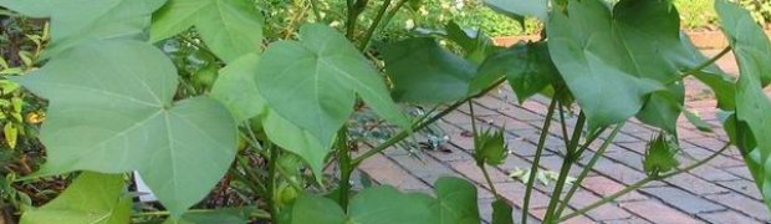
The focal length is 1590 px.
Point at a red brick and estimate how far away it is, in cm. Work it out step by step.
Location: (683, 199)
Edges: (643, 188), (723, 209)
Apparent size = sqrt((723 - 643)^2 + (209 - 188)^2) = 83 px
Real size ≈ 16.4 cm
Depth = focal length * real size / apparent size = 1590 * 16.4 / 83 = 314.2 cm
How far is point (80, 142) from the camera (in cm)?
135.4
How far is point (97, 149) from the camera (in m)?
1.35
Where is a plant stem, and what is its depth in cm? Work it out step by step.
Location: (417, 127)
Edges: (353, 163), (504, 79)
Apparent size = sqrt((504 - 353)^2 + (163 - 79)^2) = 173 px
Real size ≈ 18.3 cm
Depth = focal length * real size / apparent size = 1590 * 18.3 / 173 = 168.2 cm
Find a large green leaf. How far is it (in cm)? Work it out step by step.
Location: (133, 121)
Edges: (24, 76), (225, 168)
Apparent size = sqrt((225 - 24)^2 + (168 - 76)^2) = 221 px
Real size ≈ 19.1 cm
Depth = focal length * real size / apparent size = 1590 * 19.1 / 221 = 137.4 cm
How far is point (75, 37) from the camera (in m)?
1.41
